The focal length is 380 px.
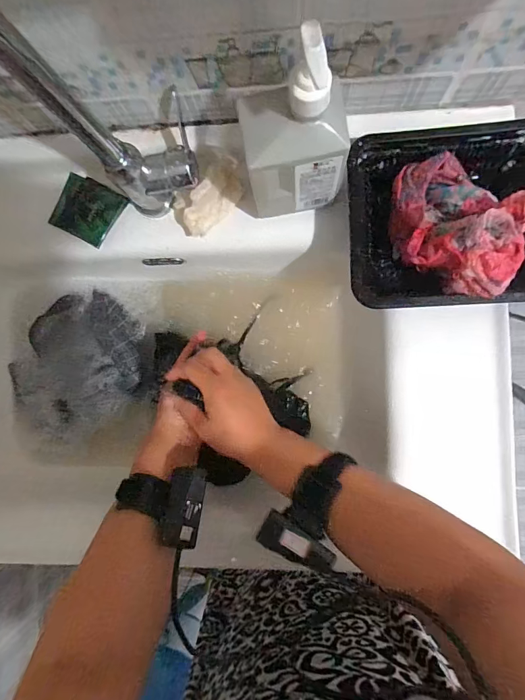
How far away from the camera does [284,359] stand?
0.547 meters

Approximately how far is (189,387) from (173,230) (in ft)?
0.650

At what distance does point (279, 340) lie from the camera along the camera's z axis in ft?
1.787

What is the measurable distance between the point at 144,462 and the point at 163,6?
0.397 metres

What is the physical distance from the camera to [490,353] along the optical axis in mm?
421

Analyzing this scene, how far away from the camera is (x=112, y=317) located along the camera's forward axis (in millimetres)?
539

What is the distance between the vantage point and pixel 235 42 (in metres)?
0.311

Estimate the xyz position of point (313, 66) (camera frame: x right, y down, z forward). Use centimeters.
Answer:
(3.1, -17.1, 22.8)

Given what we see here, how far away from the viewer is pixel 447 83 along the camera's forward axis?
0.362 metres

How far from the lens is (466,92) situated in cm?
37.4

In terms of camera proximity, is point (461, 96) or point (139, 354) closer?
point (461, 96)

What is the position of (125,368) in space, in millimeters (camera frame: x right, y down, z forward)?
(-196, 26, 540)

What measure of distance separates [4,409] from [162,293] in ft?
0.951

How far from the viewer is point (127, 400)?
21.32 inches

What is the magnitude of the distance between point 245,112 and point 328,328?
0.295 meters

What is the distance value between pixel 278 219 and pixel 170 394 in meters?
0.235

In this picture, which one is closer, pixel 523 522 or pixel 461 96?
pixel 461 96

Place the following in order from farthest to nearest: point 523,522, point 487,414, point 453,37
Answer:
point 523,522 > point 487,414 > point 453,37

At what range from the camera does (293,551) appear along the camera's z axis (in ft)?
1.097

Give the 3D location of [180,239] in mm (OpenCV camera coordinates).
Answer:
(-102, -138, 471)

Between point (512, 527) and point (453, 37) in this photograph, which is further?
point (512, 527)

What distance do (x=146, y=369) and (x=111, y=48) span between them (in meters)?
0.365

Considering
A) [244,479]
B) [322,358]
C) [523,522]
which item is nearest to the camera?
[244,479]
